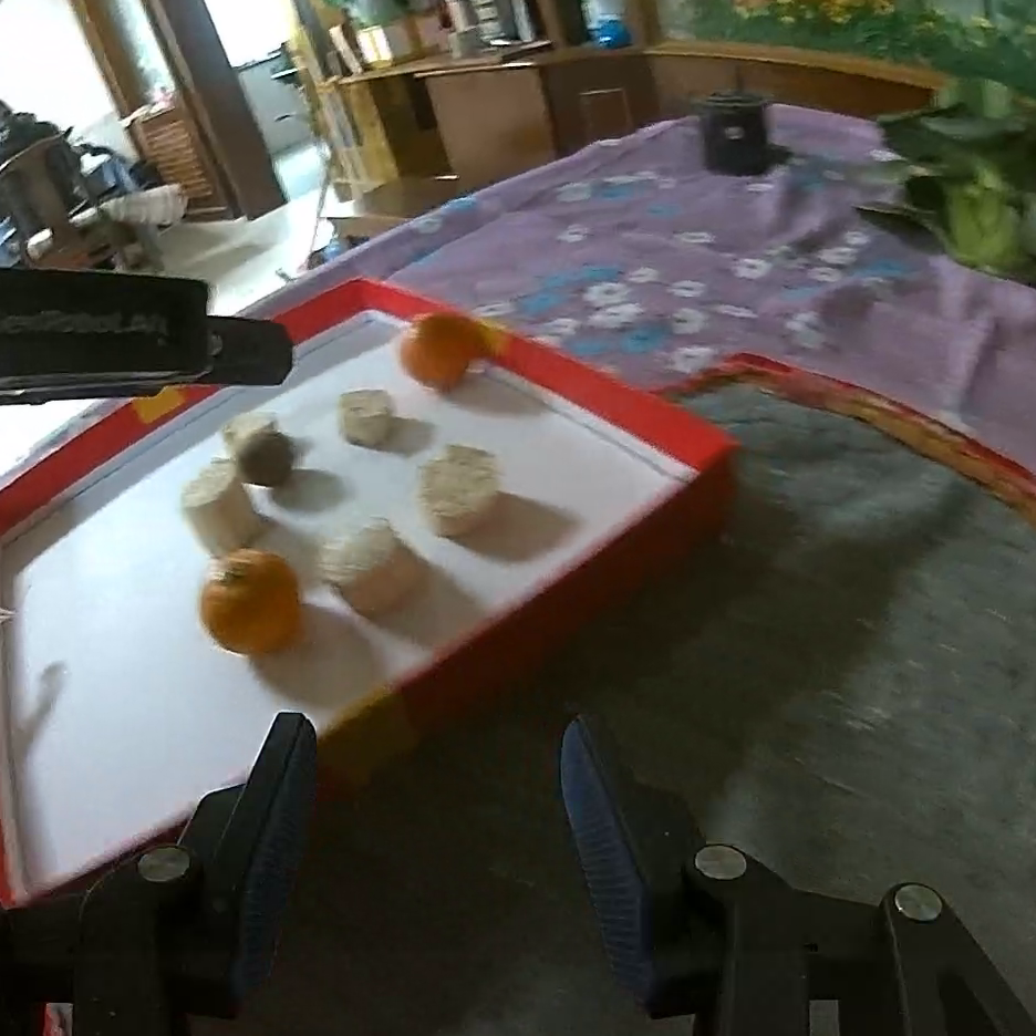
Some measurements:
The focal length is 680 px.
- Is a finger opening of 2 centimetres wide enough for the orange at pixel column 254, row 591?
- no
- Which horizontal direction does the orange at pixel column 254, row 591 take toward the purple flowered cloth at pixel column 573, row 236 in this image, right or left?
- right
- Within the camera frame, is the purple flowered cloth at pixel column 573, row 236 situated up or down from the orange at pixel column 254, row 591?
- up
